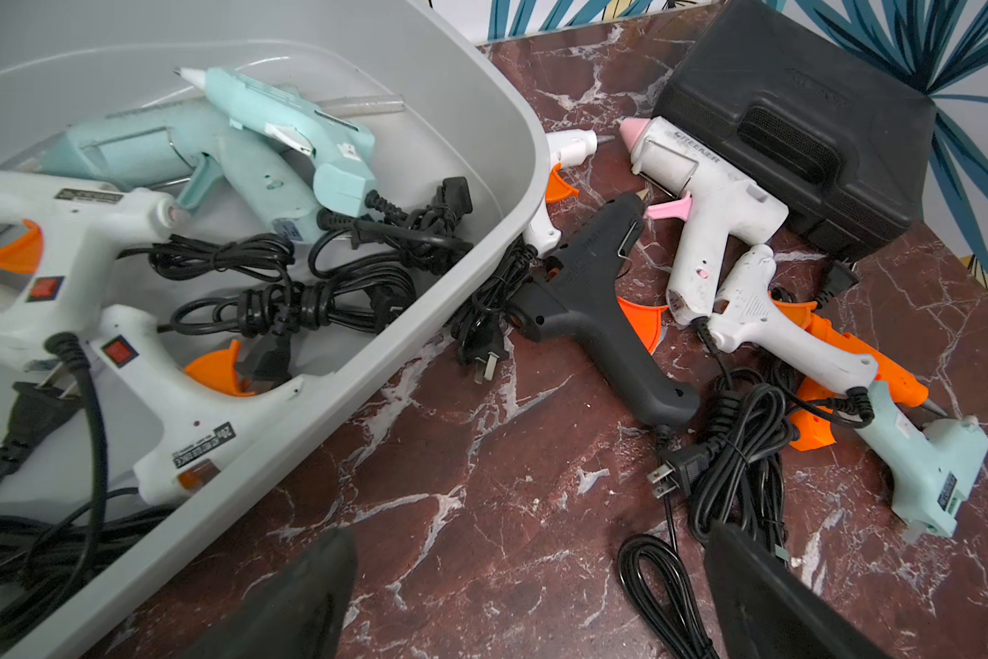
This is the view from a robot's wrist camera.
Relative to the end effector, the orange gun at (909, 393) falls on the right.
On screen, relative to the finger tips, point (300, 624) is lower.
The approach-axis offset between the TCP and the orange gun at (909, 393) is 6.9 in.
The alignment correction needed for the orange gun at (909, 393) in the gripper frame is 11.7 in right and 3.3 in down.
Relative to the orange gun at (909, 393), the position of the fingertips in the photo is lower.
